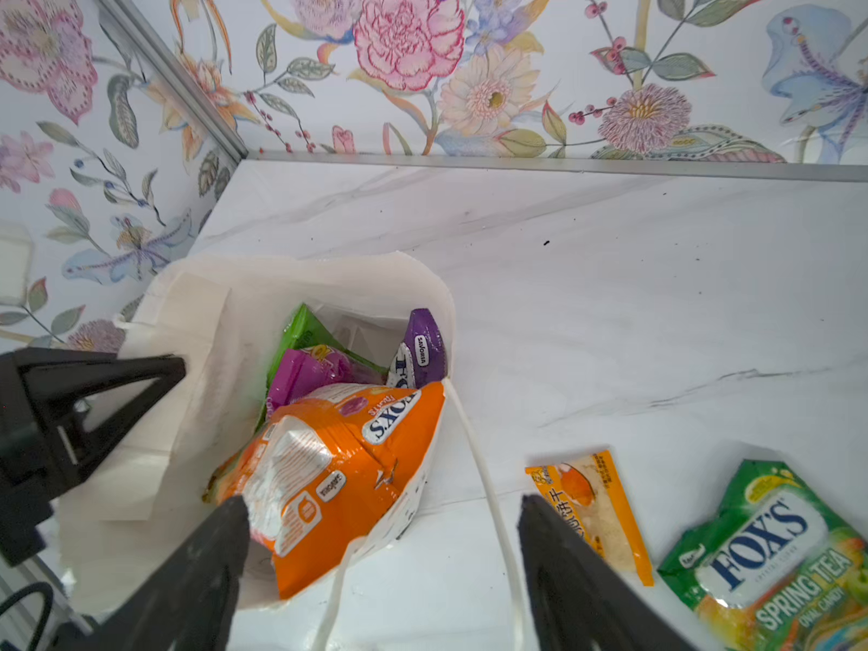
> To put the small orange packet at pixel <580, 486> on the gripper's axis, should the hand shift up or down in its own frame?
down
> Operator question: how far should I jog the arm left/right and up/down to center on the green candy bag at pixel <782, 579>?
right: 28.9cm, down: 19.1cm
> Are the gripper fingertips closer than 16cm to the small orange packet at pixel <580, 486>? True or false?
false
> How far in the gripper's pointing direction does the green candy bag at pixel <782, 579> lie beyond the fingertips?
approximately 8.6cm
